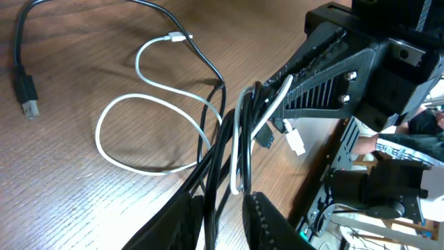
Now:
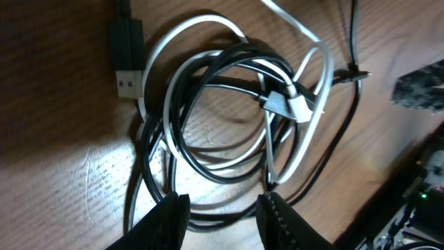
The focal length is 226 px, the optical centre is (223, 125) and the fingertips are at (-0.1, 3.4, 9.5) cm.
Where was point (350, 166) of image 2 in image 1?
[269, 164]
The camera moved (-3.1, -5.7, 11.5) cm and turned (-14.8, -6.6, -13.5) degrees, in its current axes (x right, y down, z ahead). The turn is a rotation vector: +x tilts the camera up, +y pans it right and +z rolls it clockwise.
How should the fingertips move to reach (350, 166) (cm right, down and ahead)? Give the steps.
In image 1: (269, 164)
Lens distortion: small
Corrected for the turn = (269, 164) rotated by (14.8, 6.6, 13.5) degrees = (292, 119)
Disparity in x = 292 − 350 = -58 px
Pixels from centre = 292 − 223 = 69 px
Depth = (focal length × move right − pixels from centre × move ahead) ÷ disparity = (226 × (-3.1) − 69 × 11.5) ÷ (-58) = (-700.6 − 793.5) ÷ (-58) = -1494.1 ÷ (-58) = 25.8 cm
Right of the camera = (x − centre x) × depth ÷ focal length = (350 − 223) × 25.8 ÷ 226 = 14.5 cm
Down from the camera = (y − centre y) × depth ÷ focal length = (166 − 125) × 25.8 ÷ 226 = 4.7 cm
From the fingertips = (right, down, depth) − fingertips = (14.5, 4.7, 25.8) − (-0.1, 3.4, 9.5) = (14.6, 1.3, 16.3) cm
Between the fingers? no
